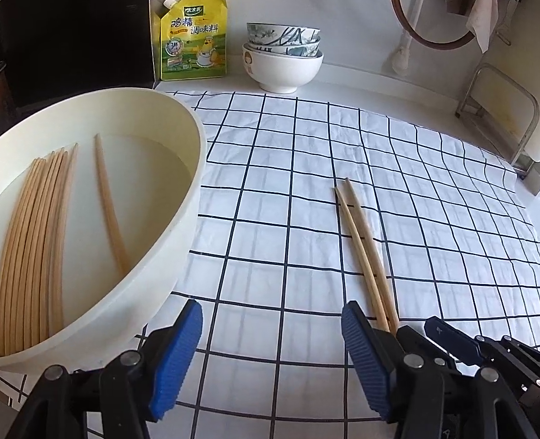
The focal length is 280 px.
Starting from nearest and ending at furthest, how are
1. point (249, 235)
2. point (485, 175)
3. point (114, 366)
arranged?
point (114, 366) < point (249, 235) < point (485, 175)

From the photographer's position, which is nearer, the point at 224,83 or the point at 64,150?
the point at 64,150

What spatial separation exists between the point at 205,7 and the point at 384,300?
538 millimetres

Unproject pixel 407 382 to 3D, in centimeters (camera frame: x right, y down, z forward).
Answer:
(4.0, 4.6, 6.3)

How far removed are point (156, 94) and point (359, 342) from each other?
26.2cm

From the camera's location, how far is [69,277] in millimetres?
162

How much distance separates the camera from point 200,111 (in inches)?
14.29

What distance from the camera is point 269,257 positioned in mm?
221

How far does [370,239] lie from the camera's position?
0.24m

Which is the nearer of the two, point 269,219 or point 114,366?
point 114,366

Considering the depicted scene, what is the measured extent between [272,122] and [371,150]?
13.7 cm

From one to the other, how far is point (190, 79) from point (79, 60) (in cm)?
23.3

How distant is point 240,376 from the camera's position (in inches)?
6.18

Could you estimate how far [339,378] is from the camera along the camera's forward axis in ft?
0.53

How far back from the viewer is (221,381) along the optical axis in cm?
15.3

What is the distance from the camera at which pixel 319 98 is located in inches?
17.59

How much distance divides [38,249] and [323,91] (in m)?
0.49

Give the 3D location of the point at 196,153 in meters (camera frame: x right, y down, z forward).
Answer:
(-0.058, -0.052, 0.208)

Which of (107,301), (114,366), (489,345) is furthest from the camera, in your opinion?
(489,345)

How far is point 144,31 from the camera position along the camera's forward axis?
13.97 inches

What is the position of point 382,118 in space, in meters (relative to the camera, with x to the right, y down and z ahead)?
(0.169, -0.155, 0.375)

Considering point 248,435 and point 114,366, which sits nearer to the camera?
point 114,366

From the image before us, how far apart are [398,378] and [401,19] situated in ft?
1.69
